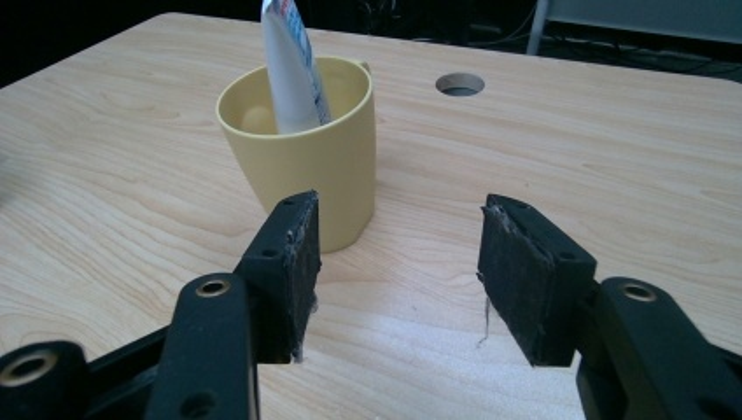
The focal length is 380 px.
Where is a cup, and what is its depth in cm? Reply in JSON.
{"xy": [321, 160], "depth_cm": 19.1}
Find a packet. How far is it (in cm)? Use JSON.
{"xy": [298, 91], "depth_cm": 17.2}
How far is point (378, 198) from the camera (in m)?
0.287
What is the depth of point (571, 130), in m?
0.322
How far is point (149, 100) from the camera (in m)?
0.431
